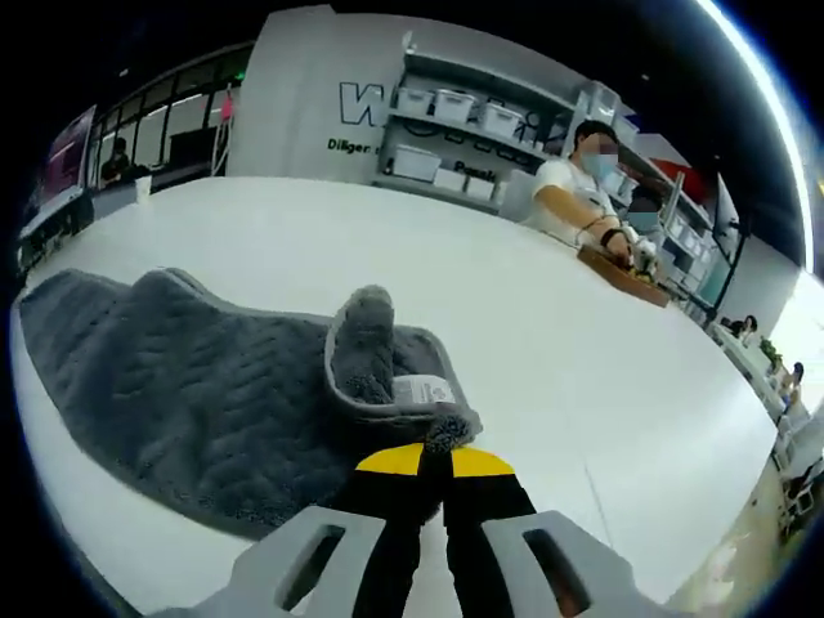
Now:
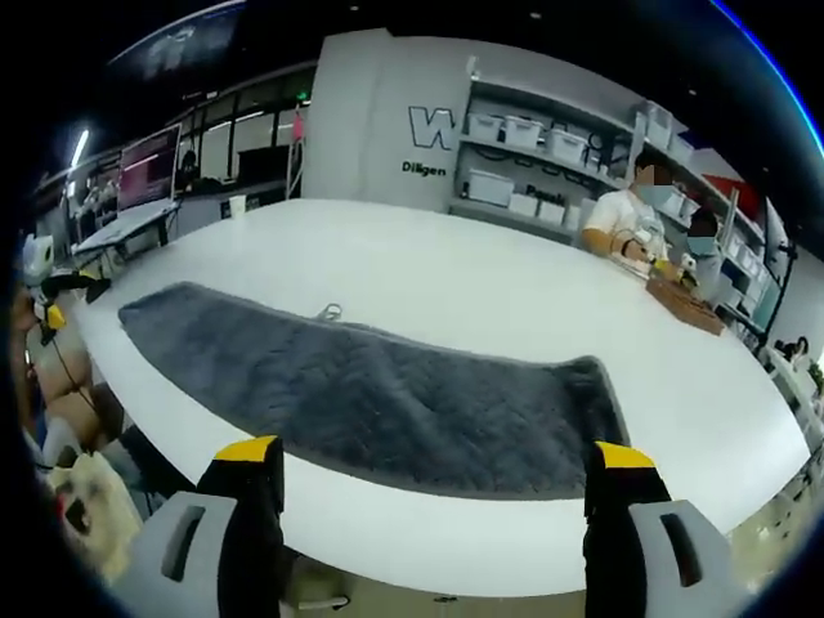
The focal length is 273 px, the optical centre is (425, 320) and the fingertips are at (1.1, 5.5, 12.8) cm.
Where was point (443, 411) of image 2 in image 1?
[190, 378]
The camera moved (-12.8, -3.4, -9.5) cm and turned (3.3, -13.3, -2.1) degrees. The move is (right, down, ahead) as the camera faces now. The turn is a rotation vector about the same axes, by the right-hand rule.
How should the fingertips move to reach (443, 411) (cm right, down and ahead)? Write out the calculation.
Same point in image 1: (190, 378)
Lens distortion: too large to triangulate
Estimated depth ~ 24.4 cm
Right of the camera ~ 1.7 cm
Down from the camera ~ 8.5 cm
Offset = (right, down, depth) - fingertips = (1.7, 8.5, 24.4) - (1.1, 5.5, 12.8) = (0.6, 3.0, 11.6) cm
If I closed now, would that point be between the fingertips? no
